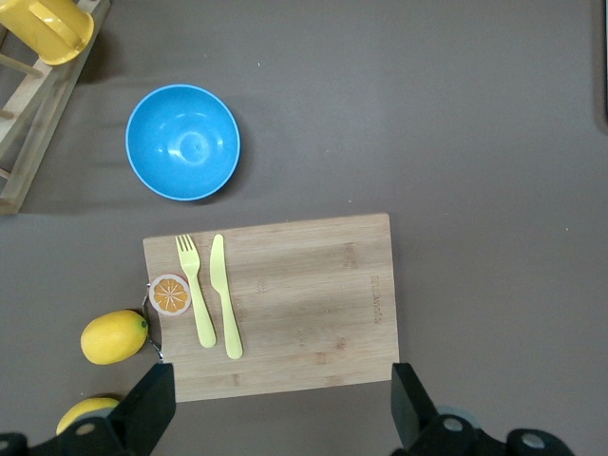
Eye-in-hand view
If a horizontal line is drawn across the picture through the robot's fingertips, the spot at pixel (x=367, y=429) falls below it.
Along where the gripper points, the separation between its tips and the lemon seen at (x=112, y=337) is 0.287 meters.
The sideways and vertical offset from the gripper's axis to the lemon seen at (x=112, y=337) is 0.234 meters left and 0.096 meters down.
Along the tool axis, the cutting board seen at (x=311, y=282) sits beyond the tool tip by 0.332 meters.
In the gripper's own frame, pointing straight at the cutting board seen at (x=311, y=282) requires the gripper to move down.
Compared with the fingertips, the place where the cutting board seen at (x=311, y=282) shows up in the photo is higher.
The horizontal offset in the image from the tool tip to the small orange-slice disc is 0.174 meters left.
